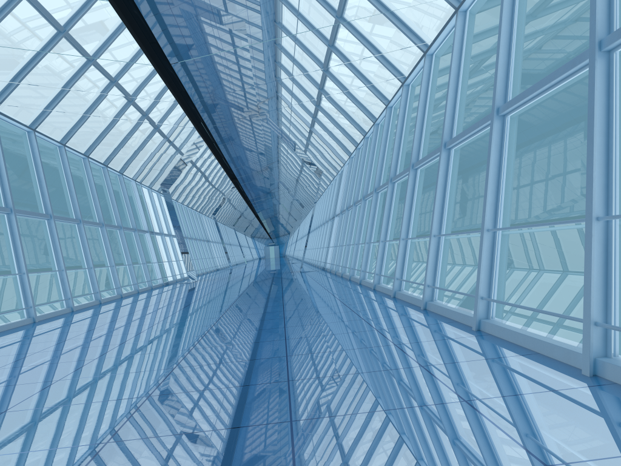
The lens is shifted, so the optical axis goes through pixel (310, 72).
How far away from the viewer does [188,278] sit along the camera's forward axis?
22177 mm

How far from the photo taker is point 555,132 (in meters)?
36.0

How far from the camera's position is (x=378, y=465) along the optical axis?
7.25ft

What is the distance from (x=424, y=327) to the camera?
5.58 m

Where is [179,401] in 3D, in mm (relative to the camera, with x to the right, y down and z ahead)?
(-893, 2237, 3492)

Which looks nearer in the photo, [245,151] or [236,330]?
[236,330]

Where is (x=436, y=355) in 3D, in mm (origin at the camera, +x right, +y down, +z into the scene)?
(1029, 2308, 4200)

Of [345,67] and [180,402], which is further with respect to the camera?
[345,67]

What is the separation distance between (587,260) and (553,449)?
1582 millimetres

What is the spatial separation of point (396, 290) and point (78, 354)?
5.22 metres

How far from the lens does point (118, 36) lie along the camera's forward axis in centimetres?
635

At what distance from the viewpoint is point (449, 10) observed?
8464 mm

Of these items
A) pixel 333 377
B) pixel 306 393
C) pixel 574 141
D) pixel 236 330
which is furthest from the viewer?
pixel 574 141

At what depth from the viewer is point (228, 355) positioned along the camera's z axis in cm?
497

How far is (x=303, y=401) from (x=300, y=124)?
10.1 metres

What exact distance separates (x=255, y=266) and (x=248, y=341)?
37.4 meters

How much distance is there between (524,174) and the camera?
104 ft

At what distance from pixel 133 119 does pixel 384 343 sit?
764cm

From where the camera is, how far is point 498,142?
5.80 m

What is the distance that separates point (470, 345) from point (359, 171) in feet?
43.1

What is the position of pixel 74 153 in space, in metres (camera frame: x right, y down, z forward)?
(-7.52, 2.56, 16.38)

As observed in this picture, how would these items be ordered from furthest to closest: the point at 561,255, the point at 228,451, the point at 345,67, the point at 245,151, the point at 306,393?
the point at 561,255
the point at 245,151
the point at 345,67
the point at 306,393
the point at 228,451

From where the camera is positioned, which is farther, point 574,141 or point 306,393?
point 574,141
